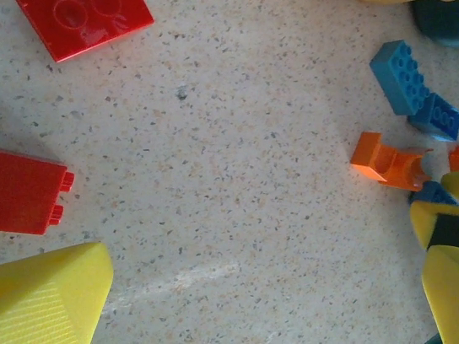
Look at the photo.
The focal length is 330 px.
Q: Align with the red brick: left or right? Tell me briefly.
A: Left, judging by the image.
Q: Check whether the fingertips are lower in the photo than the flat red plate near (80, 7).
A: Yes.
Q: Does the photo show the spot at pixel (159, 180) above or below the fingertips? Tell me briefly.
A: The spot at pixel (159, 180) appears above the fingertips in the photo.
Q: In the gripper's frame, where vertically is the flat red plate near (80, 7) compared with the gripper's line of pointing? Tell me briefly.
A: Looks like 0.061 m up.
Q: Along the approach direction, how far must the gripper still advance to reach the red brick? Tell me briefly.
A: 0.044 m more.
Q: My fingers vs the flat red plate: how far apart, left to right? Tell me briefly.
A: Estimate: 0.080 m to the left.
